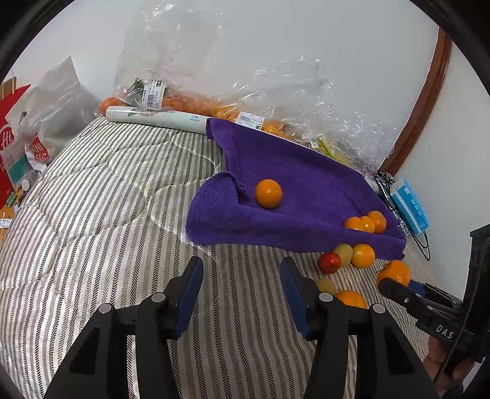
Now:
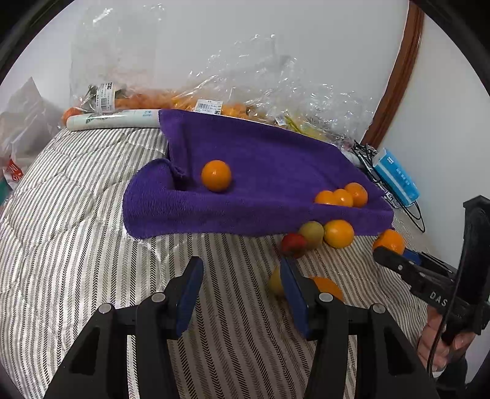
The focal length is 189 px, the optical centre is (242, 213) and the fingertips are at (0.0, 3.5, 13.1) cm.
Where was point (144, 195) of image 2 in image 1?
[215, 206]
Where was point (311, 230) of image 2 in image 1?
[343, 251]
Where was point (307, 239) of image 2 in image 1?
[341, 258]
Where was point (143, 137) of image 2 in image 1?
[189, 142]
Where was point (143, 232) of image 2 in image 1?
[204, 239]
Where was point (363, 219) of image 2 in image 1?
[382, 245]
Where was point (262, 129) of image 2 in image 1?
[301, 151]
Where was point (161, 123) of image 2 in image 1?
[212, 131]
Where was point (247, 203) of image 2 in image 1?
[300, 223]
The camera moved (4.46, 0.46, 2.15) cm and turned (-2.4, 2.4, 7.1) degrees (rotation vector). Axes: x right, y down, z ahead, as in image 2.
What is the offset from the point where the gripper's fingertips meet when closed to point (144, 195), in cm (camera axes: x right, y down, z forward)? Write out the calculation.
In image 1: (215, 206)
Lens distortion: too large to triangulate
Estimated depth ≈ 12.7 cm
Right of the camera ≈ -7.3 cm
Down from the camera ≈ -1.3 cm
From the fingertips = (right, down, depth) − fingertips = (-7.3, -1.3, 12.7) − (0.0, 3.5, 13.1) = (-7.3, -4.8, -0.4) cm
Is that point where the fingertips would close? no
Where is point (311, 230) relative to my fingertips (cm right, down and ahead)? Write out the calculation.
In image 1: (343, 251)
Lens distortion: too large to triangulate
Estimated depth ≈ 17.3 cm
Right of the camera ≈ 6.7 cm
Down from the camera ≈ 1.6 cm
From the fingertips = (right, down, depth) − fingertips = (6.7, 1.6, 17.3) − (0.0, 3.5, 13.1) = (6.7, -1.9, 4.2) cm
Is that point where the fingertips would close? no
